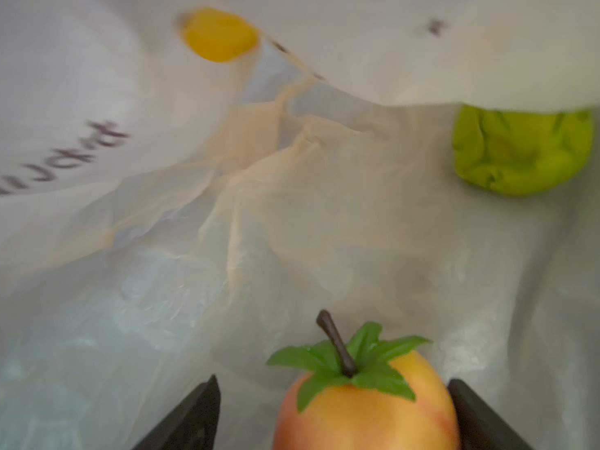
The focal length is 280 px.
Operator: How far apart are the fingertips and the peach-coloured fruit at (x=366, y=433) (inches)? No need to be exact. Leave out the unit.
Robot: 1
Operator: wrist view, fingers at the green fruit at (x=519, y=151), up or down?
Robot: up
Operator: How big is the sideways gap from the hand to the green fruit at (x=519, y=151), and which way (inches)? No need to be exact.
Robot: right by 4
Operator: Distance from the jaw tips to the green fruit at (x=519, y=151) along the approach axis (inches)? No need to be exact. Leave out the unit.
Robot: 3
